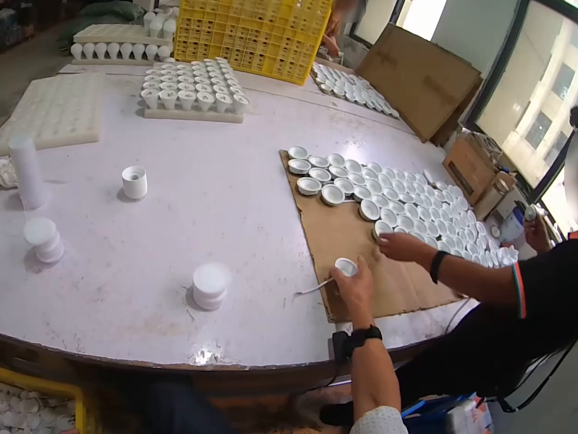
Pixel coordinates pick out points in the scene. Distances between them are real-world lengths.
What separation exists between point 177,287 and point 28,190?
0.402 m

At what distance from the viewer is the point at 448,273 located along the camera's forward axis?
54.7 centimetres

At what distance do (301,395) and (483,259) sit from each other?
3.236ft

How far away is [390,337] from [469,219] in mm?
871

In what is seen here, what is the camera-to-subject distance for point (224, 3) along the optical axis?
45.77 inches

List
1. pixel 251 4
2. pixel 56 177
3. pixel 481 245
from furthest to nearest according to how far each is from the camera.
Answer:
pixel 251 4
pixel 481 245
pixel 56 177

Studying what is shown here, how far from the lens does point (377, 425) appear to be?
11.59 inches

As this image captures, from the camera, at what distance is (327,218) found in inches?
31.73

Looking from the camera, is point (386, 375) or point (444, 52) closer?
point (386, 375)

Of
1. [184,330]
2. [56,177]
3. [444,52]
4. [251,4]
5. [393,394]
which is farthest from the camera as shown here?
[444,52]

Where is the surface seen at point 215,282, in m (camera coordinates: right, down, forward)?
(-0.130, 0.120, 0.489)

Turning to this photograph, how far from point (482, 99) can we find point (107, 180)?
86.98 inches

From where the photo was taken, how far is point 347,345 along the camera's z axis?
1.638 feet

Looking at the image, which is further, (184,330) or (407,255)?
(407,255)

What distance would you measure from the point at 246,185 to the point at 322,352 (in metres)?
0.488

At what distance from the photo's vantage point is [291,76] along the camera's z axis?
5.078 feet

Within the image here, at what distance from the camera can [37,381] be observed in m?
0.480

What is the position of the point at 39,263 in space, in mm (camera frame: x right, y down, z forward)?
(-489, 99, 393)

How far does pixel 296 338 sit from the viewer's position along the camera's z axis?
531 mm

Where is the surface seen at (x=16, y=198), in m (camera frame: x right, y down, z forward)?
(-0.659, -0.044, 0.448)

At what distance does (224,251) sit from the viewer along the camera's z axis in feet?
1.992

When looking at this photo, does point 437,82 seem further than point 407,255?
Yes

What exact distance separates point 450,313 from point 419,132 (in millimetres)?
1356
